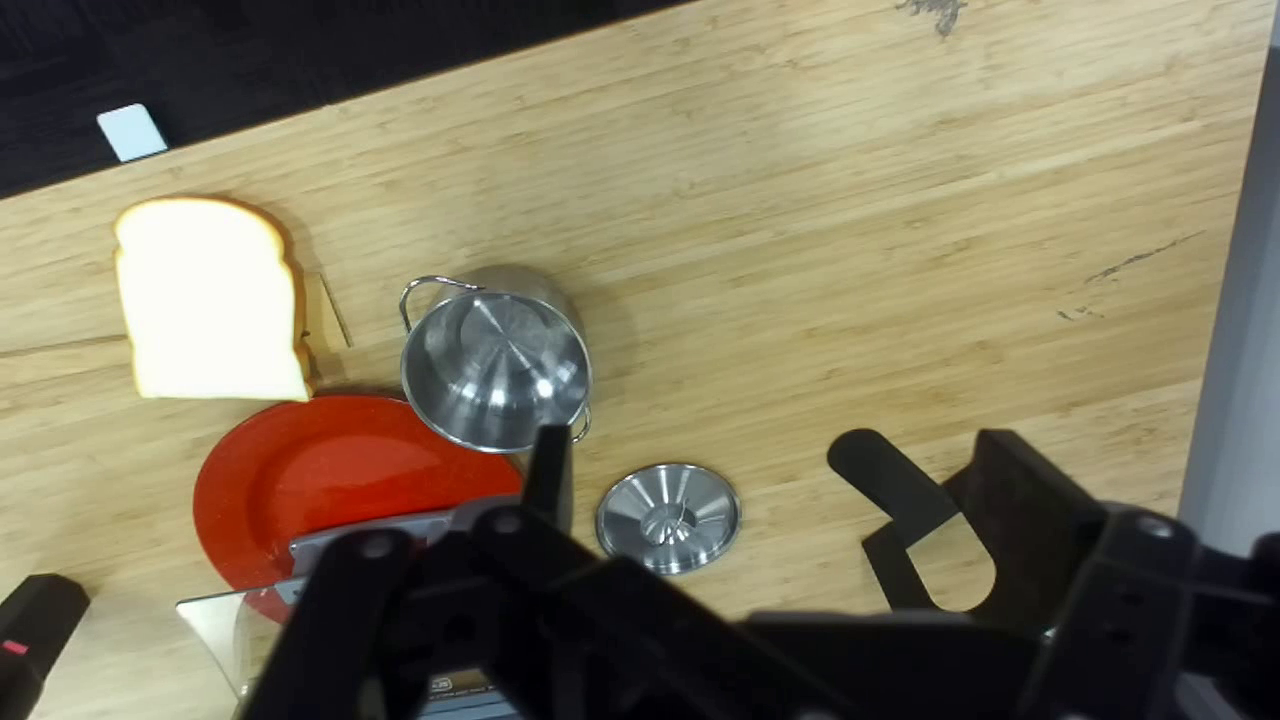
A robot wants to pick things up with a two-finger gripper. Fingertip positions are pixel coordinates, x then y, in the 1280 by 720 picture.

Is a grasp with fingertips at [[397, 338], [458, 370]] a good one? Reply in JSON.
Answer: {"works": false, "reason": "slips"}

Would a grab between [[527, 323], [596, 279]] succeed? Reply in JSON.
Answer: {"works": true}

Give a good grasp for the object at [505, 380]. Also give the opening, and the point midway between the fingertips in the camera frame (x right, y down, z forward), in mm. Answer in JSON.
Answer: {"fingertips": [[398, 395], [483, 335]], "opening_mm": 78, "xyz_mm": [-135, 2, 499]}

